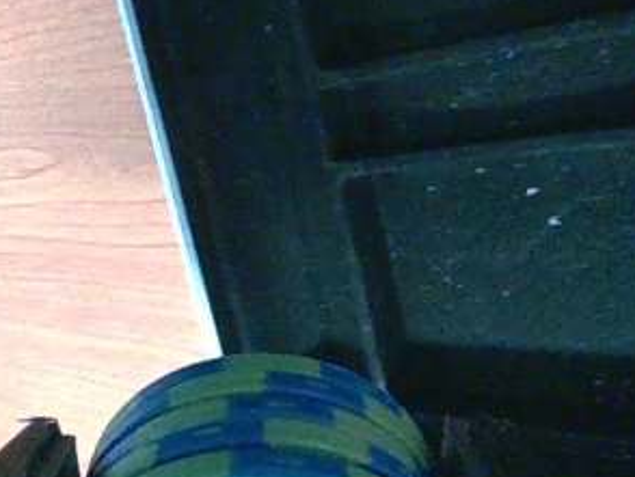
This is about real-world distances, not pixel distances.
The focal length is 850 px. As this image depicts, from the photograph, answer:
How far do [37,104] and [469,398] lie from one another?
207 mm

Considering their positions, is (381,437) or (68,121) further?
(68,121)

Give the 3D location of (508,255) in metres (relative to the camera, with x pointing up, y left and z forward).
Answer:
(-0.004, -0.048, 0.221)

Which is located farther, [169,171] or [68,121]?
[68,121]

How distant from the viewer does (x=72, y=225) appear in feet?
1.133

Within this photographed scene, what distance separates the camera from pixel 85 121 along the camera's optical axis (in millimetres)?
320

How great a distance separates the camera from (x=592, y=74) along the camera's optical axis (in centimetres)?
19.3

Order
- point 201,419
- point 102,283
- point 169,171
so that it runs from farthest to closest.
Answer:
point 102,283, point 169,171, point 201,419

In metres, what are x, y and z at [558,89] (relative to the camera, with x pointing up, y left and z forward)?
(0.035, -0.056, 0.199)

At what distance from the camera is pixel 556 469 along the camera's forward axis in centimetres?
21.1

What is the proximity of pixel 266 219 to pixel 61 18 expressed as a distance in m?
0.124

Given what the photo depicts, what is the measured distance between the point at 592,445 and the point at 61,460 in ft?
0.505

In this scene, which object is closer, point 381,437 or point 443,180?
point 381,437

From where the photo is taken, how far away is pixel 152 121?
0.807 feet

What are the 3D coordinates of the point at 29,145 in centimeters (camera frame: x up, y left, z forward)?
(3.9, 12.2, 34.8)

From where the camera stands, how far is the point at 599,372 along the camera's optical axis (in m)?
0.217

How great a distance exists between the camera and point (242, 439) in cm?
8.1

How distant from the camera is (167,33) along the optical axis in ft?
0.800

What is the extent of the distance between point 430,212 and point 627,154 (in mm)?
53

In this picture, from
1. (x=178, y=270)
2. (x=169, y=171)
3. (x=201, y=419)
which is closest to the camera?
(x=201, y=419)

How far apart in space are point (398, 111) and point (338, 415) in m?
0.147

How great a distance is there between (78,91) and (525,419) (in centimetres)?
19.9

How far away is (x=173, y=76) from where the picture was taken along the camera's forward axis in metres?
0.247
